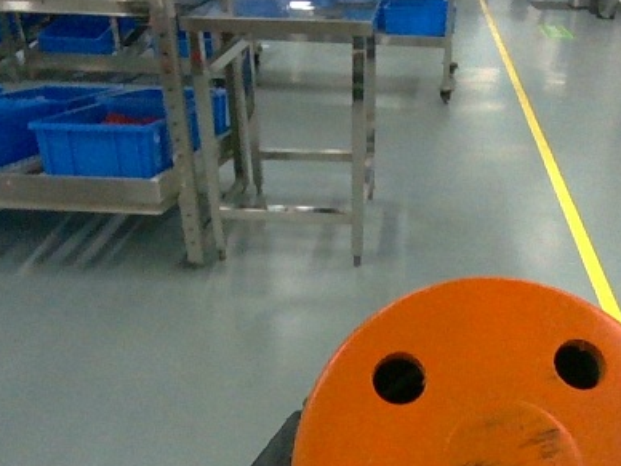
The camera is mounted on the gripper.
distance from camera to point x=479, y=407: 6.5 centimeters
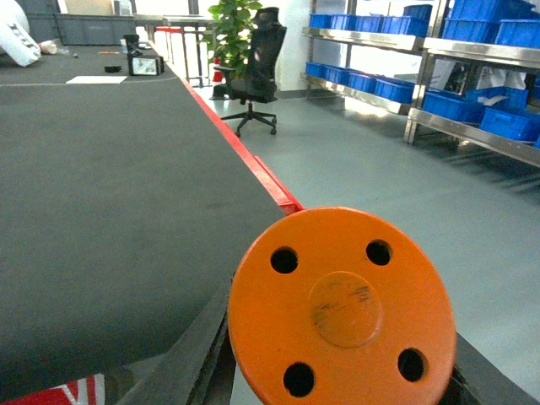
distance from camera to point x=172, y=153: 77.3 centimeters
